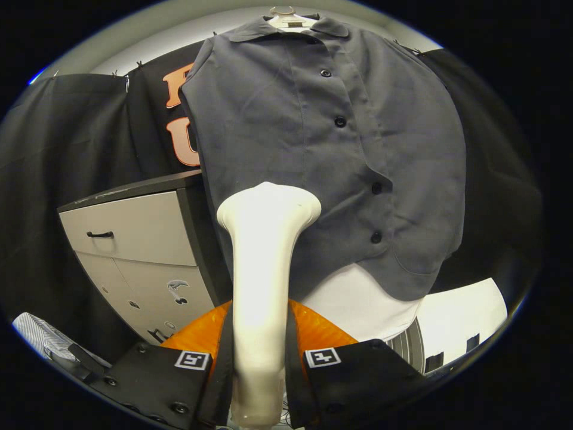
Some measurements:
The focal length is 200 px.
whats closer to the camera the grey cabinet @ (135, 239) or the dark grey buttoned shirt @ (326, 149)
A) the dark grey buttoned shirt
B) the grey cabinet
A

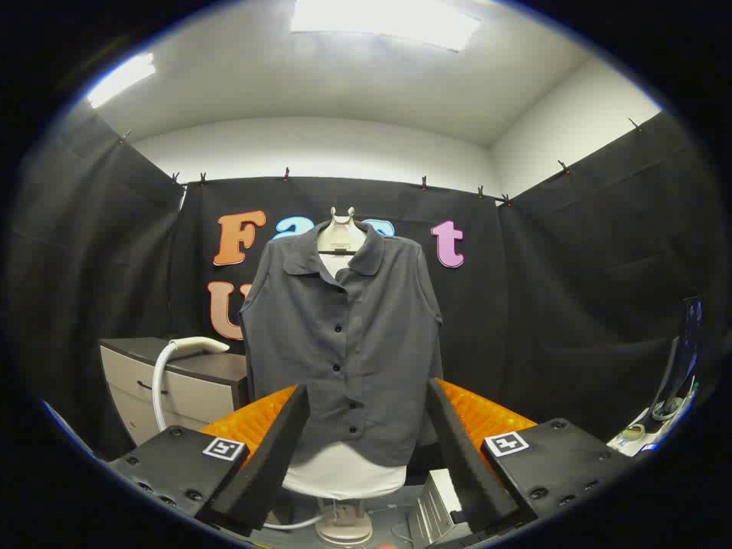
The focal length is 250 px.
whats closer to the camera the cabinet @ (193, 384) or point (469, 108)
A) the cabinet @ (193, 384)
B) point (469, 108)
A

